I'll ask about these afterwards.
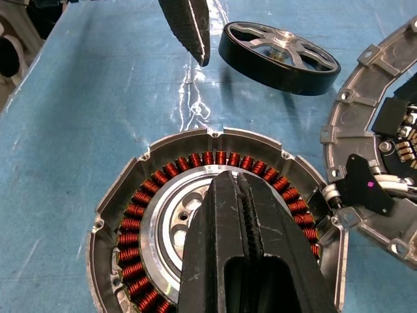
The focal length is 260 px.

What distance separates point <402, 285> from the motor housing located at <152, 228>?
around 0.109 m
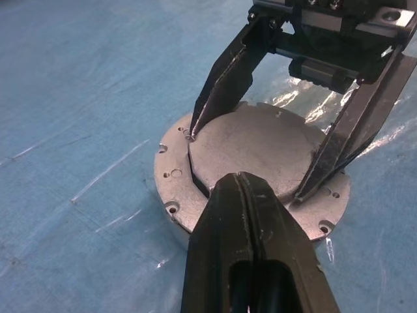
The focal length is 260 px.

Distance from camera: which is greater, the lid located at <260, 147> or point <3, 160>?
point <3, 160>
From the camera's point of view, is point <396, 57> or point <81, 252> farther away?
point <81, 252>
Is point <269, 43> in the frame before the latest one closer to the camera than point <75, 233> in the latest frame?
no
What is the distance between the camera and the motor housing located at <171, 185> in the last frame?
around 0.117 m
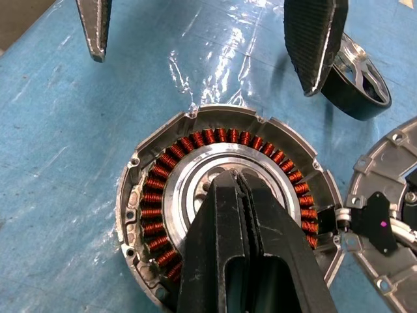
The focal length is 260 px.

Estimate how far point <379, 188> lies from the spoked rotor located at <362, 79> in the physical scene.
around 0.083 m
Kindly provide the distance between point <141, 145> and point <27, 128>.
around 0.064 m
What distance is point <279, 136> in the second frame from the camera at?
around 0.131 m
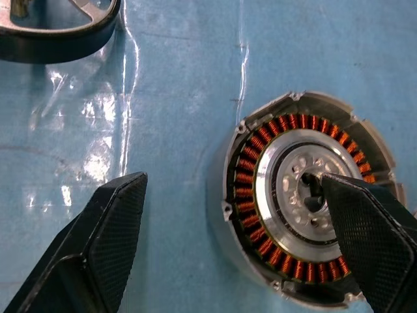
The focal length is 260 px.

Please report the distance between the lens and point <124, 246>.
around 0.076 m
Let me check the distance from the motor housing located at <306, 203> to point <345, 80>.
around 0.117 m
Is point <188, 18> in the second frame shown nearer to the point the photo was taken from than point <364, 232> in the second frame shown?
no
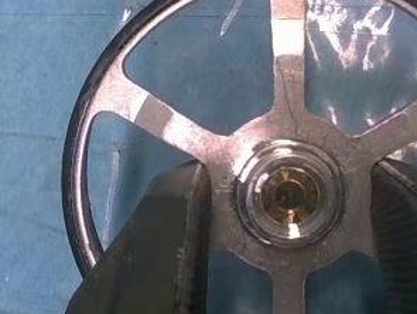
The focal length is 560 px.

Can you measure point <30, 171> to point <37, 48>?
around 0.034 m
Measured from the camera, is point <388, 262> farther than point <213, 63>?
no
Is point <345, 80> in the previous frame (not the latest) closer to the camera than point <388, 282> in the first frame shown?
no
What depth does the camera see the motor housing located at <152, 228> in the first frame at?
around 0.101 m
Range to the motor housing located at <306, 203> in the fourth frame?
around 0.116 m
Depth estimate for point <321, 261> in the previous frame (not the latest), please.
around 0.111 m
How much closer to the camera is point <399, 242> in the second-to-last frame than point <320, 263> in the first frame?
0.033 m
